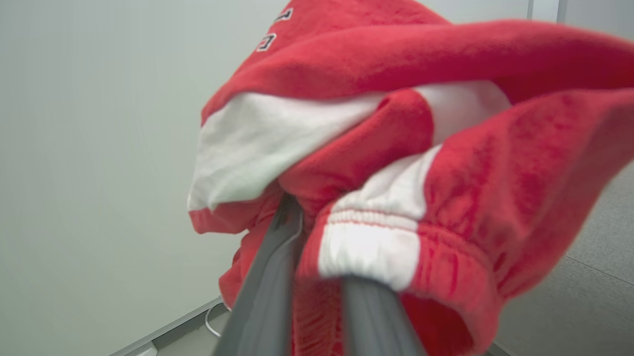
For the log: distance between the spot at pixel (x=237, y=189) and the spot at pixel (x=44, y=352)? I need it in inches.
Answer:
32.7 in
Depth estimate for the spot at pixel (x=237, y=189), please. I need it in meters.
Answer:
0.085 m
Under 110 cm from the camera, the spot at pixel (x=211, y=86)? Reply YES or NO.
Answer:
YES
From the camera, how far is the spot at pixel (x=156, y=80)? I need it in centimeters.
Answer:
52.9 cm
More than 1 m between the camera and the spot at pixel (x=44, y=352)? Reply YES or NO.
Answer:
NO
